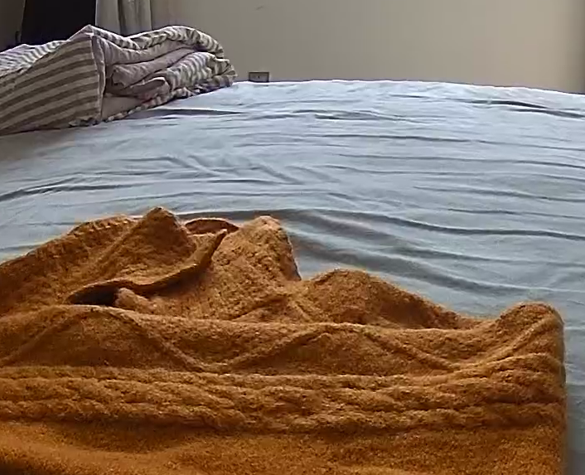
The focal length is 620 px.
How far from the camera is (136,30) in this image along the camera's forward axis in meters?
2.164

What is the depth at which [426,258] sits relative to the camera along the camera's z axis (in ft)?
1.489

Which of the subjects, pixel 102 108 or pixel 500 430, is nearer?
pixel 500 430

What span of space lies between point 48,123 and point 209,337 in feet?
2.842

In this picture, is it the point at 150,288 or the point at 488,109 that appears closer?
the point at 150,288

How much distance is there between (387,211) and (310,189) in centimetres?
9.1

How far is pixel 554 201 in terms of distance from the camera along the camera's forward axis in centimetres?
57.7

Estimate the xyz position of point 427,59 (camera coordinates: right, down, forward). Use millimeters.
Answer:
(477, -681, 2209)

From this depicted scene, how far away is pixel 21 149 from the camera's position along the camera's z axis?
93.1 centimetres

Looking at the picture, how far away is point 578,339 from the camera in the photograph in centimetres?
32.9

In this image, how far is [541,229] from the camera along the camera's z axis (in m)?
0.502

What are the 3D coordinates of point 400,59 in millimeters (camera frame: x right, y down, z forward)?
(378, -679, 2230)

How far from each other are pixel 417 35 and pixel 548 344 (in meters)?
2.110

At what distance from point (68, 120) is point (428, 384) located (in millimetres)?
929

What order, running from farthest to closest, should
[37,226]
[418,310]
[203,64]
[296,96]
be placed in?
[203,64] > [296,96] > [37,226] > [418,310]

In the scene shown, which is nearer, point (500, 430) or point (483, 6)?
point (500, 430)

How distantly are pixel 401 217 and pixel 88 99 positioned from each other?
705mm

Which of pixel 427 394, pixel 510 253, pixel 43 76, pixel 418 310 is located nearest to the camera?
pixel 427 394

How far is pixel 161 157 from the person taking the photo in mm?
777

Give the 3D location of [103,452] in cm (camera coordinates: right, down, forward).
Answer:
(-7.8, 8.1, 22.7)

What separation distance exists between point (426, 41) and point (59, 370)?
84.69 inches

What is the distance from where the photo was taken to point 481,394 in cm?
24.2

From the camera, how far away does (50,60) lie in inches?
38.99
